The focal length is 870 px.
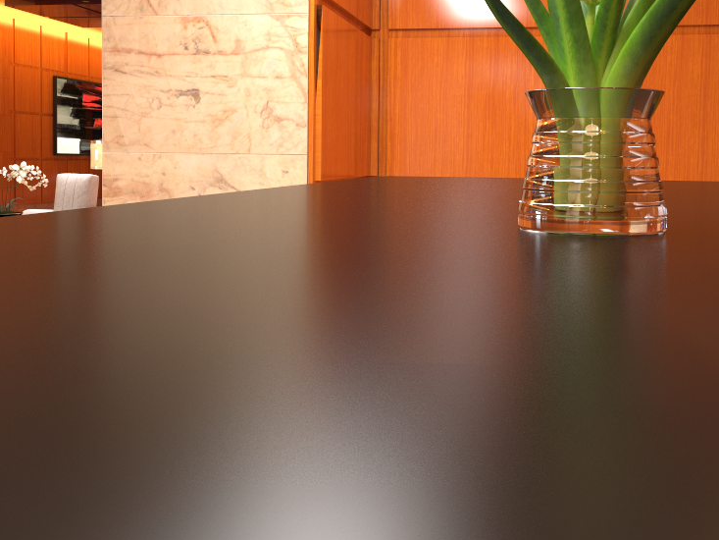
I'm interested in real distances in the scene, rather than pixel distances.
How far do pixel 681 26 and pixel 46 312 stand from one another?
4592mm

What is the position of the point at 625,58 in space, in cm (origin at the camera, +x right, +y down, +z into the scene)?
(18, -14, 58)

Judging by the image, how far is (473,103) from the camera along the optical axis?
4.59 metres

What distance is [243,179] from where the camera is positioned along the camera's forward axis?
374cm

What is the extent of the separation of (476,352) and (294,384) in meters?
0.06

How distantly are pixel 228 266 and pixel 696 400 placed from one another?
259 millimetres

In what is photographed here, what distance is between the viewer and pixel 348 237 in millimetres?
560

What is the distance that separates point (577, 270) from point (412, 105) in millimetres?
4353

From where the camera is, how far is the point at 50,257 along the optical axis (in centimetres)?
44

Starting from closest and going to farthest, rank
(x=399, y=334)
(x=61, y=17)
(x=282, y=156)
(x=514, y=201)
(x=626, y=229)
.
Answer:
(x=399, y=334) → (x=626, y=229) → (x=514, y=201) → (x=282, y=156) → (x=61, y=17)

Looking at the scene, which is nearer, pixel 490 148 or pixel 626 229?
pixel 626 229

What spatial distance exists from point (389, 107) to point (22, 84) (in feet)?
39.6

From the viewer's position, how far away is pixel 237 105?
3709mm

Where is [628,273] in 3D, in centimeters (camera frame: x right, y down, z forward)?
(12, 0, 40)

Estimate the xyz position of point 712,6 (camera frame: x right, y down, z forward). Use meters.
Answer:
(1.80, -1.34, 4.27)

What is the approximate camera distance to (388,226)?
647mm

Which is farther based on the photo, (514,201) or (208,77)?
(208,77)

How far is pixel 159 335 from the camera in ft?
0.84

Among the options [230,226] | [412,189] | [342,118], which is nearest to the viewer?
[230,226]

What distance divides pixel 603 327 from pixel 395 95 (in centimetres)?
451

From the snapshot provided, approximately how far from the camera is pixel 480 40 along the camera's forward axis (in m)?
4.54

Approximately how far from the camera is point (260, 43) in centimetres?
365

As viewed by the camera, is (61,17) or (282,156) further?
(61,17)
